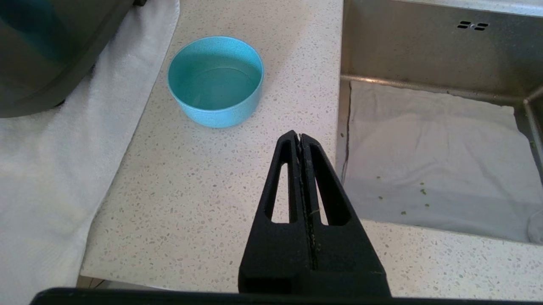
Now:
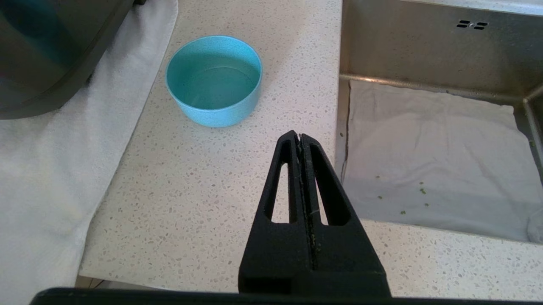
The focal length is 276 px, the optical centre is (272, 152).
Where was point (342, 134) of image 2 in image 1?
[343, 135]
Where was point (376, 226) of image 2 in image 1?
[377, 226]
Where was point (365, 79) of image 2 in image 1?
[365, 79]
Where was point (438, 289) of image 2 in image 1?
[439, 290]
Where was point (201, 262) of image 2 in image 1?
[202, 263]
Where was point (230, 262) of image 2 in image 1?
[231, 262]
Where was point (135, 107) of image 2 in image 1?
[136, 108]
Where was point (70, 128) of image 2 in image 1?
[71, 129]
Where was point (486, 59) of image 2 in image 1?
[486, 60]
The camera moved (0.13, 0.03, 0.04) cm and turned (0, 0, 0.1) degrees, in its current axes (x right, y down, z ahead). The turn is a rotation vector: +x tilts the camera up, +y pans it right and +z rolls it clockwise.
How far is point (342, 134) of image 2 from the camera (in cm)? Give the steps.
Match in image 1: (343, 135)
Lens distortion: small
Corrected for the turn = (343, 135) rotated by (0, 0, -0.1) degrees = (343, 135)
Disparity in x = 343 - 342 = 1 px, too small to triangulate
Depth: about 56.0 cm
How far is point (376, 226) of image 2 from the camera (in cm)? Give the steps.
Match in image 1: (377, 226)
Lens distortion: small
Corrected for the turn = (377, 226) rotated by (0, 0, -0.1) degrees = (377, 226)
Disparity in x = 377 - 376 = 1 px, too small to triangulate
Depth: about 30.7 cm
